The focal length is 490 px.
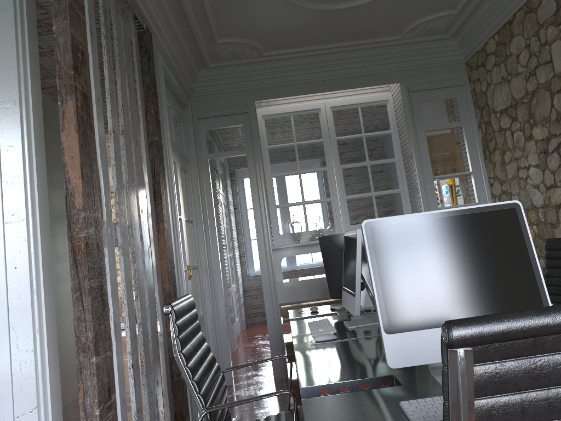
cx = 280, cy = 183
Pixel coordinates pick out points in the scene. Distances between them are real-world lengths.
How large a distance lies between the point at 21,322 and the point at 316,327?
1.37 metres

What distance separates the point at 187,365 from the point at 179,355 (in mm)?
46

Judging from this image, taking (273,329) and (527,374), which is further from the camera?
(273,329)

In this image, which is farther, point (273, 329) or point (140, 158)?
point (273, 329)

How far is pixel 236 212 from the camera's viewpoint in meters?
8.47

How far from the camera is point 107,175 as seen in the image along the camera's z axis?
88.2 inches

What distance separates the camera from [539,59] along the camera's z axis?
362 centimetres

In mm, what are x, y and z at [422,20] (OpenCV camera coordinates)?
(1251, -1432, 4268)

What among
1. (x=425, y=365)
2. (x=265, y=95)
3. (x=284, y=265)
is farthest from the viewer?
(x=284, y=265)

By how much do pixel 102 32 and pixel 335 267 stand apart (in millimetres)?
1927

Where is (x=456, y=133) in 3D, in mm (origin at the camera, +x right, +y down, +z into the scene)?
(1951, -554, 5389)

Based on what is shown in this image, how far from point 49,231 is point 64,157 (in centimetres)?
52

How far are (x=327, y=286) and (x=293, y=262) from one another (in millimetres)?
3892

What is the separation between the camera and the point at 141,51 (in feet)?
10.6

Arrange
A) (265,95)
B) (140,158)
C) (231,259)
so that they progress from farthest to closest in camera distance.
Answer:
1. (231,259)
2. (265,95)
3. (140,158)

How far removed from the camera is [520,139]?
403cm

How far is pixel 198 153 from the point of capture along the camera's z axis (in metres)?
4.75

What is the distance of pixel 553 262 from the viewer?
282 cm

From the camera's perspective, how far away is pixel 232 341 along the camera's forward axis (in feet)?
19.6

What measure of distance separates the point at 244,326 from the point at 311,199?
332 centimetres

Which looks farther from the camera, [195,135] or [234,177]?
[234,177]

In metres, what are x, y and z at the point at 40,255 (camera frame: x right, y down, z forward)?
(-1.02, 0.31, 2.07)

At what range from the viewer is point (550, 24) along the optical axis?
343 cm
